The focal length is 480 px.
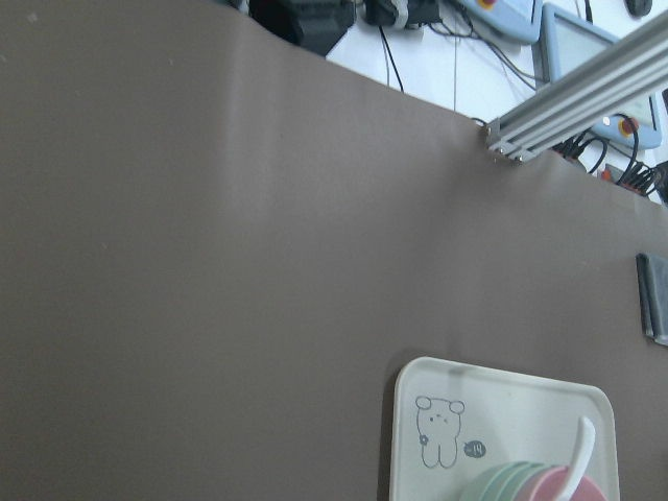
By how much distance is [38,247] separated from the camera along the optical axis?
0.351 m

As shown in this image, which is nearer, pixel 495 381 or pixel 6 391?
pixel 6 391

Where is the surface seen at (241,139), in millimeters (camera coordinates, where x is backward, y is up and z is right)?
(-445, 104, -85)

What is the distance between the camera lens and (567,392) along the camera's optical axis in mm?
558

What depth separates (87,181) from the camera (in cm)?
37.7

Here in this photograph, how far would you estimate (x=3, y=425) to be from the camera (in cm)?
31.8

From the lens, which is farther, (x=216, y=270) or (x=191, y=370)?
(x=216, y=270)

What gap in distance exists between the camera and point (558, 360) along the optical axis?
0.568 meters

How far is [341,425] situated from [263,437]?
7.2 cm

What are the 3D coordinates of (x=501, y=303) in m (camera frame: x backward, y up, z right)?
(-0.547, -0.057, 0.189)

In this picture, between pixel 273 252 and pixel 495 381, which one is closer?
pixel 273 252

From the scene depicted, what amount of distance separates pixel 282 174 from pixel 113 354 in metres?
0.212

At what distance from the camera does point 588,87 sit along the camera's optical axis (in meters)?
0.477

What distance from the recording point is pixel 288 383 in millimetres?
413

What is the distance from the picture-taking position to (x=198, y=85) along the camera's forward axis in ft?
1.434

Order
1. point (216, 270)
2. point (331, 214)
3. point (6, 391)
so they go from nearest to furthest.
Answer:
1. point (6, 391)
2. point (216, 270)
3. point (331, 214)

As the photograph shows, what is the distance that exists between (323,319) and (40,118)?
281 millimetres

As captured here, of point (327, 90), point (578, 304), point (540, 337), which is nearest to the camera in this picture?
point (327, 90)

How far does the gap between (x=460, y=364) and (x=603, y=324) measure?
10.06 inches

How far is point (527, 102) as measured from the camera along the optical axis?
540 millimetres

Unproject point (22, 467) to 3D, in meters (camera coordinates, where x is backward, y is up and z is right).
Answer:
(-0.318, -0.142, -0.206)

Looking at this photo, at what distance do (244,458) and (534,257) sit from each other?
40.8cm

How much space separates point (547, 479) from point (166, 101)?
17.64 inches
